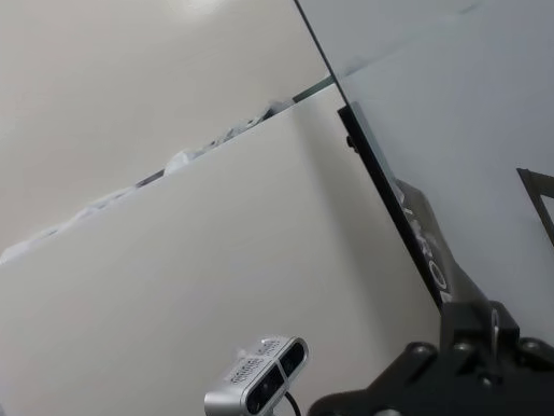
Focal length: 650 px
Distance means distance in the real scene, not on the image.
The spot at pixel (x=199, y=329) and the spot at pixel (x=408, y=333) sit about thirty-four centimetres from each other.
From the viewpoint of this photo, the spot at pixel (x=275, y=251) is one hundred five centimetres away.
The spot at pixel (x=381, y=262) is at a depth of one hundred four centimetres.
